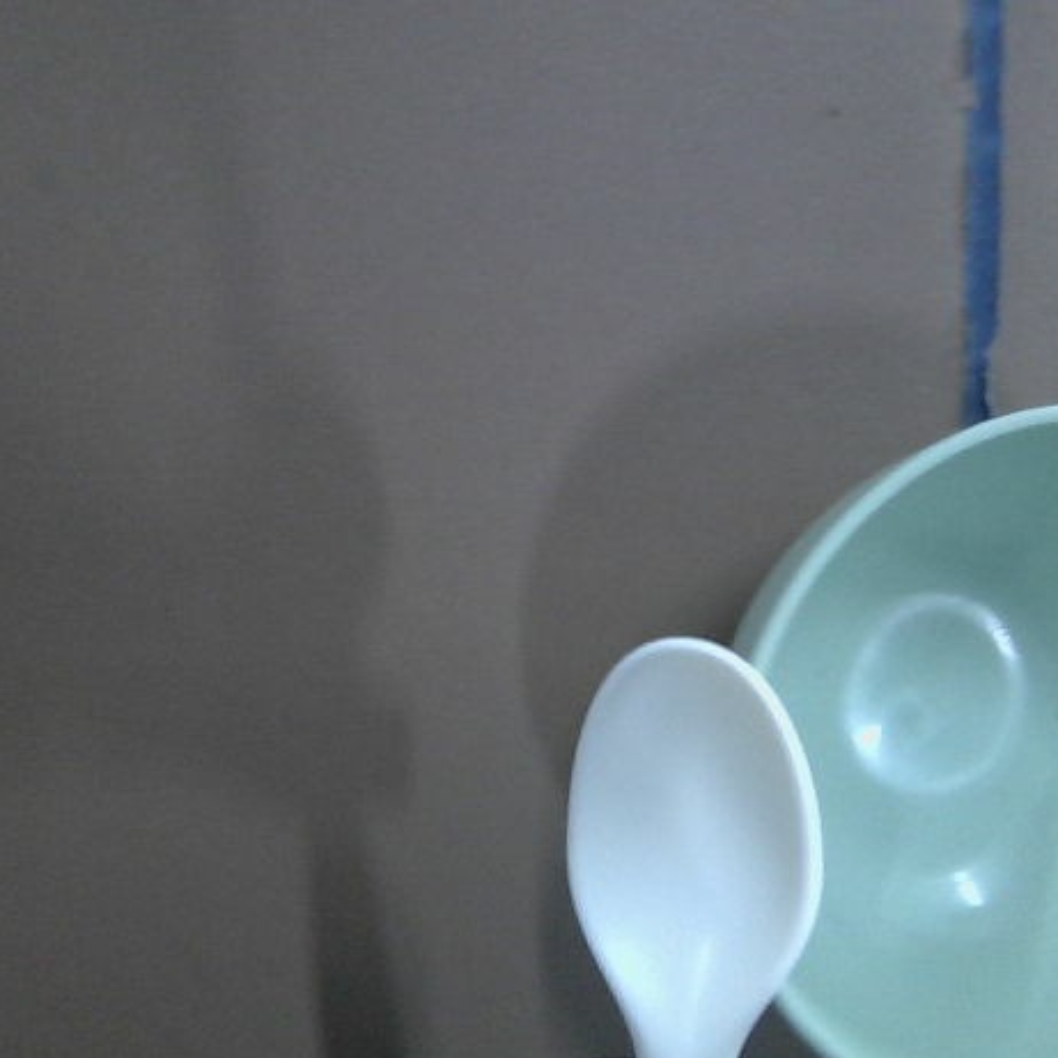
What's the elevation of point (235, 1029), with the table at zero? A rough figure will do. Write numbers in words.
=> Zero centimetres.
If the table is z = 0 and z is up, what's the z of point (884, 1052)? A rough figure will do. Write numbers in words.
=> Five centimetres.
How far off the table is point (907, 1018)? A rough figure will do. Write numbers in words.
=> Three centimetres.
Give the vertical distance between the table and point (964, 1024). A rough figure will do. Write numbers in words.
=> Three centimetres.
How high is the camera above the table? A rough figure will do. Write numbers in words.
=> Twenty-three centimetres.
